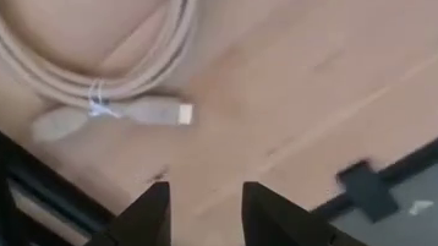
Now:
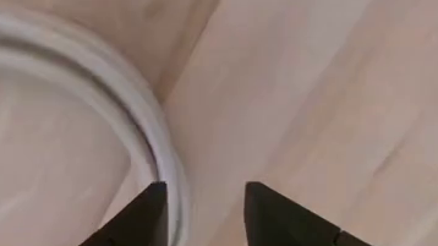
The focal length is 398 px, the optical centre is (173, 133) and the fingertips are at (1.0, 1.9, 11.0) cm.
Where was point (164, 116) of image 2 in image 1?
out of view
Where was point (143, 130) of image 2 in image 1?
out of view
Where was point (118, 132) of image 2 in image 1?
out of view
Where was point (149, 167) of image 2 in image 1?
[179, 10]
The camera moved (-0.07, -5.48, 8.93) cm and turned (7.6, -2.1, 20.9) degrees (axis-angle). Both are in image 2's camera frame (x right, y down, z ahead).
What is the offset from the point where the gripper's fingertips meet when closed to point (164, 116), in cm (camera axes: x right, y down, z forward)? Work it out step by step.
Same point in image 1: out of view, so can't triangulate
Depth ≈ 13.9 cm
Right of the camera = (x - centre x) × depth / focal length = (164 - 173) × 13.9 / 398 = -0.3 cm
Down from the camera = (y - centre y) × depth / focal length = (116 - 133) × 13.9 / 398 = -0.6 cm
From the fingertips = (right, down, depth) - fingertips = (-0.3, -0.6, 13.9) - (1.0, 1.9, 11.0) = (-1.3, -2.5, 2.9) cm
Between the fingers? no
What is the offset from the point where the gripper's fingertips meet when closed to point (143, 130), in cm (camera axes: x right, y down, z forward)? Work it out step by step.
Same point in image 1: out of view, so can't triangulate
Depth ≈ 13.4 cm
Right of the camera = (x - centre x) × depth / focal length = (143 - 173) × 13.4 / 398 = -1.0 cm
Down from the camera = (y - centre y) × depth / focal length = (130 - 133) × 13.4 / 398 = -0.1 cm
From the fingertips = (right, down, depth) - fingertips = (-1.0, -0.1, 13.4) - (1.0, 1.9, 11.0) = (-2.0, -2.0, 2.4) cm
Between the fingers? no
